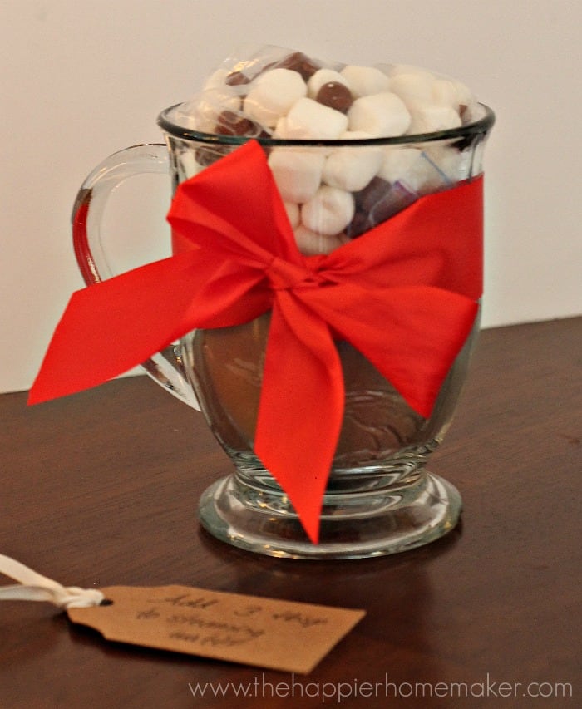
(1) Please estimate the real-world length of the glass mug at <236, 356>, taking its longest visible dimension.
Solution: 127mm
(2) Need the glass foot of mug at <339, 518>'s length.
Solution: 76mm
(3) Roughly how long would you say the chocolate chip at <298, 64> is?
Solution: 12mm
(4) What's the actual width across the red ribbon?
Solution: 115mm
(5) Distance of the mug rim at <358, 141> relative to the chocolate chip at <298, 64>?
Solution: 42mm
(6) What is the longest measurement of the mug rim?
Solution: 90mm
